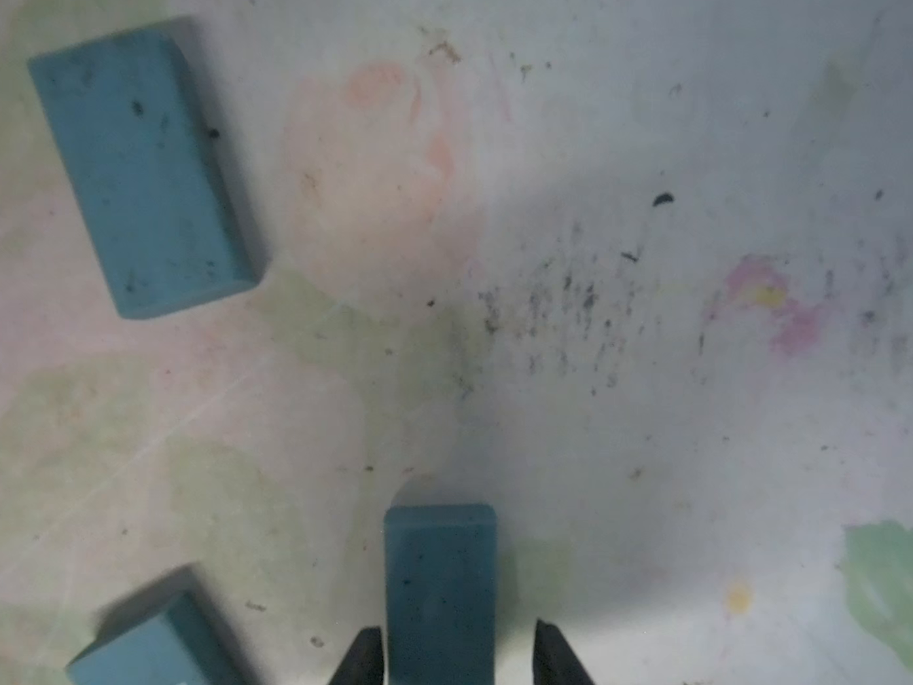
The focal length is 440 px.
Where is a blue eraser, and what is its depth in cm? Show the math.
Pixel: (116, 90)
Edge pixels: (75, 196), (212, 148)
Size in pixels = √((212 - 75)² + (196 - 148)²) = 145 px
Physical size ≈ 2.6 cm
Depth = focal length × physical size / size in pixels = 440 × 2.6 / 145 = 7.9 cm
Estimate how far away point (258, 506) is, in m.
0.101
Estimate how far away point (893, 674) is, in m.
0.120
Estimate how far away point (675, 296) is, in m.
0.103
